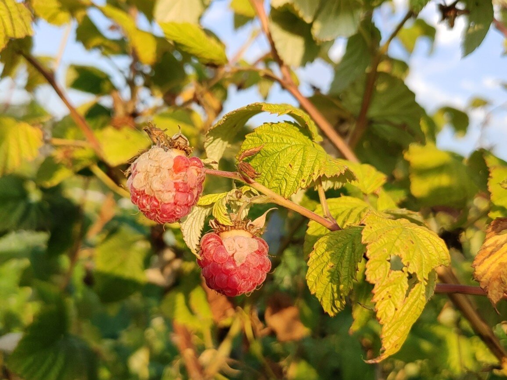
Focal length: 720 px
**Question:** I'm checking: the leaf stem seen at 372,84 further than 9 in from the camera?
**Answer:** Yes

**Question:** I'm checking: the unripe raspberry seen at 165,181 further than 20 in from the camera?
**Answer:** No

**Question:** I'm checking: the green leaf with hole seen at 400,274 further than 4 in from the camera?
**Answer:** Yes

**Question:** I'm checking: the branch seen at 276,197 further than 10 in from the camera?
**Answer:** No

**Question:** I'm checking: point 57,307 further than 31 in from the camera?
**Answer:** No

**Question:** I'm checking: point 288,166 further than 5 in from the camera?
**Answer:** Yes

